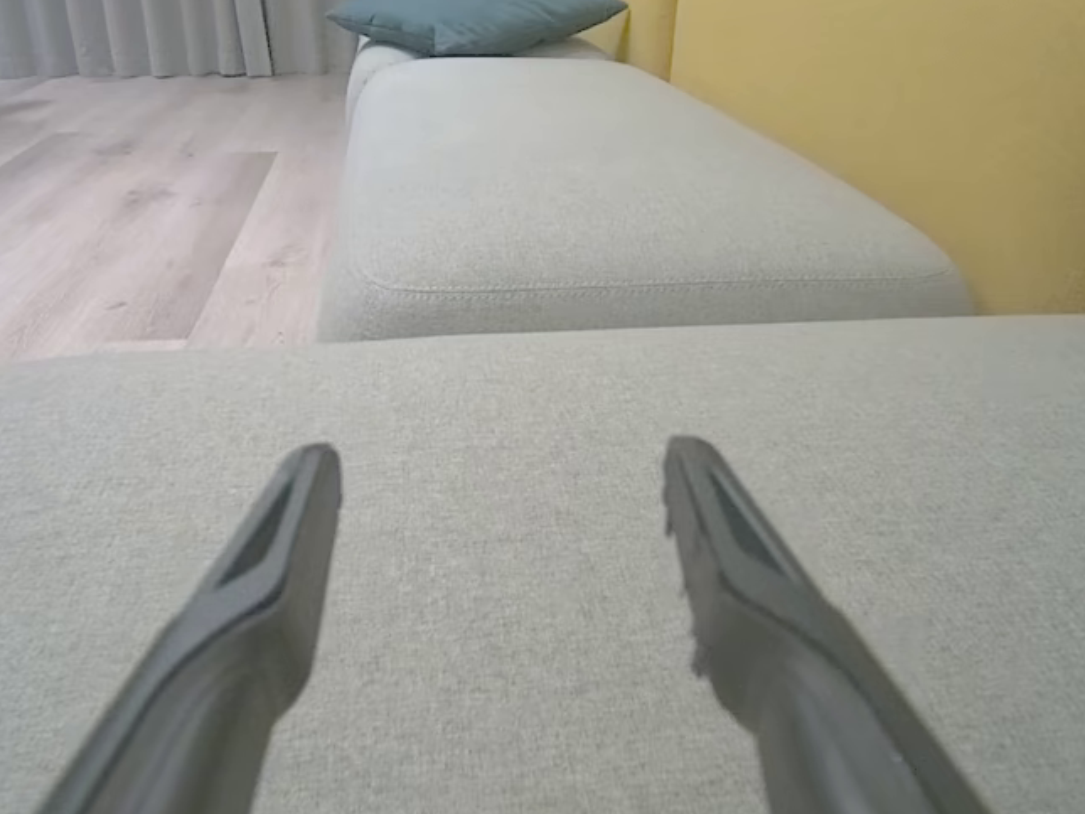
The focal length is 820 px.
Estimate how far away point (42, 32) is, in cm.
337.8
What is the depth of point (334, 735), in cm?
23.7
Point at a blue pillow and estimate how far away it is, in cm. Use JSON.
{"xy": [472, 9], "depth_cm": 162.4}
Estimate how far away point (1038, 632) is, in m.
0.266
